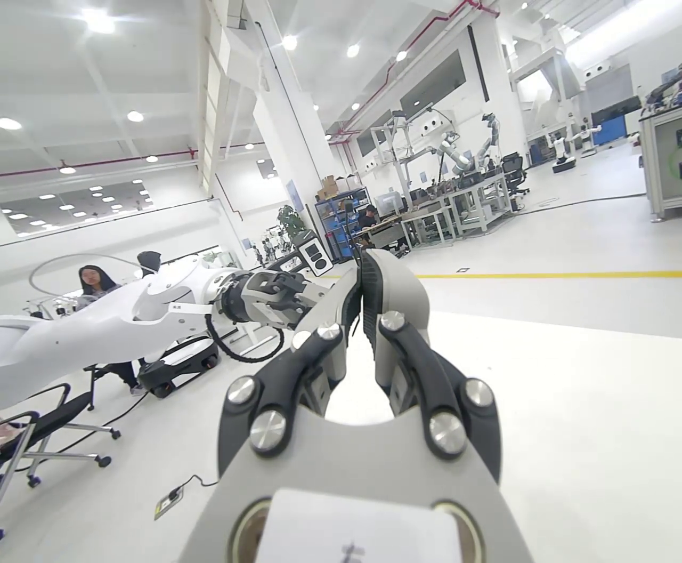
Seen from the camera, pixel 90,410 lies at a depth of 2.59m.
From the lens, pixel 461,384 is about 0.07m away.
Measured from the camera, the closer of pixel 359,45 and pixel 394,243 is pixel 394,243.
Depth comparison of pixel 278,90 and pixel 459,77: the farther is pixel 459,77.
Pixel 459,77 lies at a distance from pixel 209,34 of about 5.59m.
